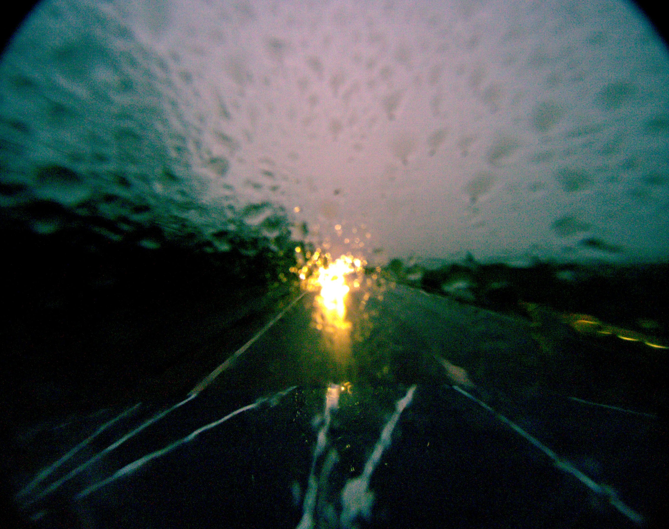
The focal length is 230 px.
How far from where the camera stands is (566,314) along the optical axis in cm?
1131

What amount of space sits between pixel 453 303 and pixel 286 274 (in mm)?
28439

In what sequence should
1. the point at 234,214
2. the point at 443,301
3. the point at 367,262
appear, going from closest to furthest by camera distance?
1. the point at 367,262
2. the point at 443,301
3. the point at 234,214

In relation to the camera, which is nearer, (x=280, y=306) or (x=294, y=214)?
(x=280, y=306)

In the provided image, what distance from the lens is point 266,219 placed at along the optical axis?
38.9 meters

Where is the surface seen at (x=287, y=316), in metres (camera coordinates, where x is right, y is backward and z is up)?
(-1.68, -8.09, -1.69)

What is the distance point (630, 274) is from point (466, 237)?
54.9 meters

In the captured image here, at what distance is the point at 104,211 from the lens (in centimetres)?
717

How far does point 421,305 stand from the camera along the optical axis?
31.7 ft

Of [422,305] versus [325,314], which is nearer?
[325,314]

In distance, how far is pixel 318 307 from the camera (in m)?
9.30

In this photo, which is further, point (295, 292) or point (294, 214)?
point (294, 214)

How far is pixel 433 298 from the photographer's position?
470 inches

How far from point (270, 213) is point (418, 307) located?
100 ft

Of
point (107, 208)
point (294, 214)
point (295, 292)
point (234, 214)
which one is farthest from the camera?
point (294, 214)

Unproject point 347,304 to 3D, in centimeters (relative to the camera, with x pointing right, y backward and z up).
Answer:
(50, -992, -158)

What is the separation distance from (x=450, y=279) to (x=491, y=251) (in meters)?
36.0

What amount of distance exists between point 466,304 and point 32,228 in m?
16.5

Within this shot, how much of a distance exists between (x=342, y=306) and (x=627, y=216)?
8171 millimetres

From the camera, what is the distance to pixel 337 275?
29696 millimetres

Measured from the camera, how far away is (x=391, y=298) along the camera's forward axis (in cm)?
1160

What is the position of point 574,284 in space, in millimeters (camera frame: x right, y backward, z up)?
(25359, -24930, -1840)

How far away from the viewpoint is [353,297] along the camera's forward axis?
39.8 ft
